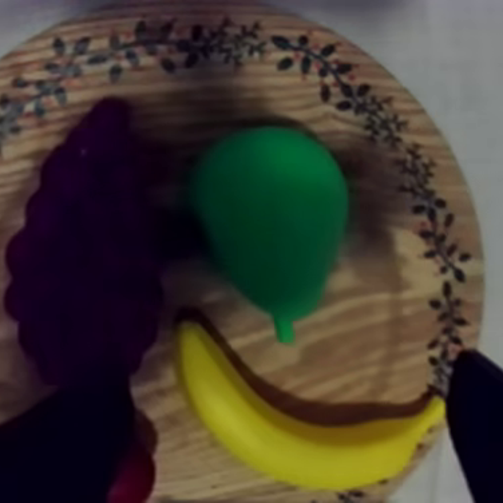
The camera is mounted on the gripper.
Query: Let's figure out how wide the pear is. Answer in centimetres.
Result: 6.0
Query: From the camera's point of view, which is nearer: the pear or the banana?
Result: pear
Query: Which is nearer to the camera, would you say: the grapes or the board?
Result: grapes
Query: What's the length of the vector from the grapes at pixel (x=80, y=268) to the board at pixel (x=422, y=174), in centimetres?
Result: 16.0
